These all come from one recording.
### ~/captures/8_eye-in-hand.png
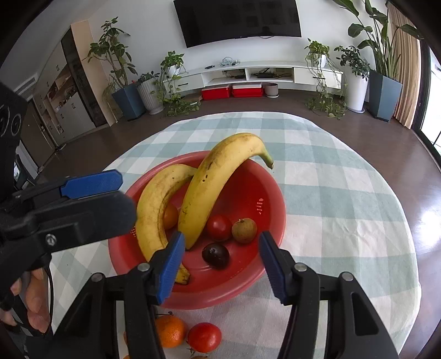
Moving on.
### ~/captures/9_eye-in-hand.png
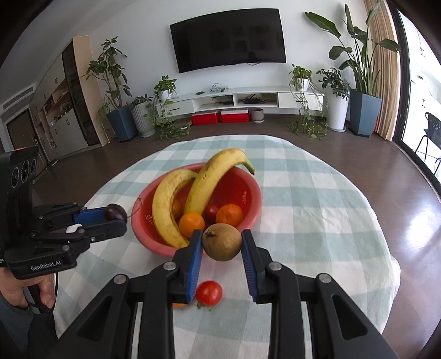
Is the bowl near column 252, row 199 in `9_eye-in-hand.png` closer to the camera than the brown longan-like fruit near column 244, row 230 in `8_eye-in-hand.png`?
no
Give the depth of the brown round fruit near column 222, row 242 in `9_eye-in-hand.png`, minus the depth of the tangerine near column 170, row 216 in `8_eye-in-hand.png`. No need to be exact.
-9 centimetres
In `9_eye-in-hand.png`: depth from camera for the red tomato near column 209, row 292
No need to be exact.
about 16 centimetres
